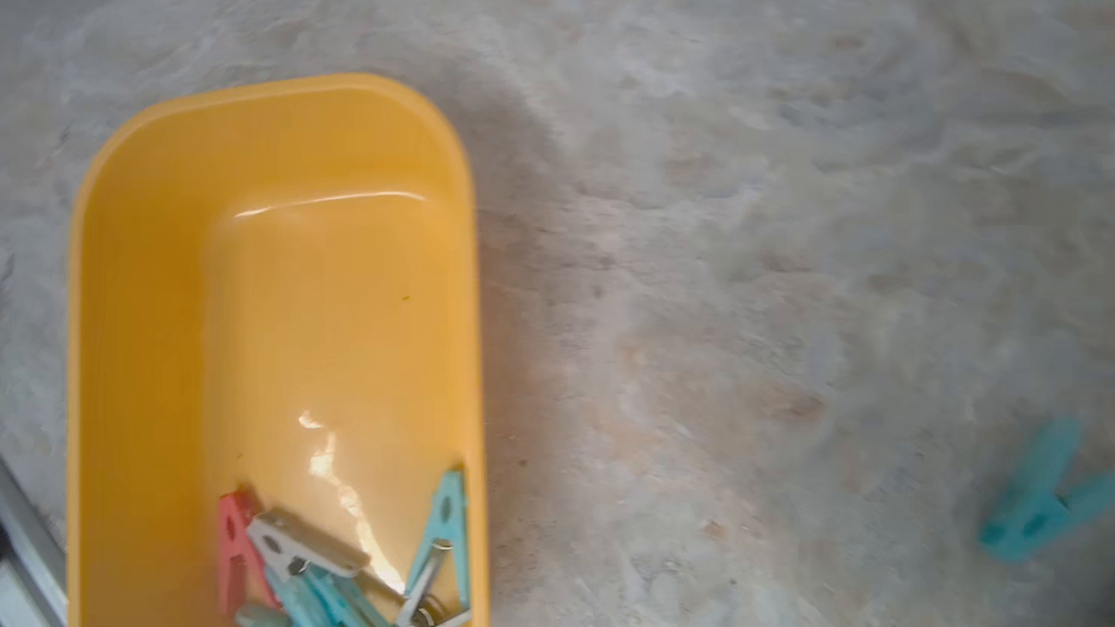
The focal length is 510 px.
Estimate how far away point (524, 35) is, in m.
0.255
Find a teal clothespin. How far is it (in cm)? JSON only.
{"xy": [1033, 516], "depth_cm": 19.9}
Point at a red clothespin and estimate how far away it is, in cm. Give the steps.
Position in the image: (239, 560)
Opposite edges: (225, 496), (246, 593)
Size in pixels = √((246 - 225)² + (593 - 496)²) = 99 px
Physical size ≈ 4.7 cm
Depth = focal length × physical size / size in pixels = 510 × 4.7 / 99 = 24.2 cm
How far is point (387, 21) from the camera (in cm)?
26.8
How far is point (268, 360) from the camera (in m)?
0.260
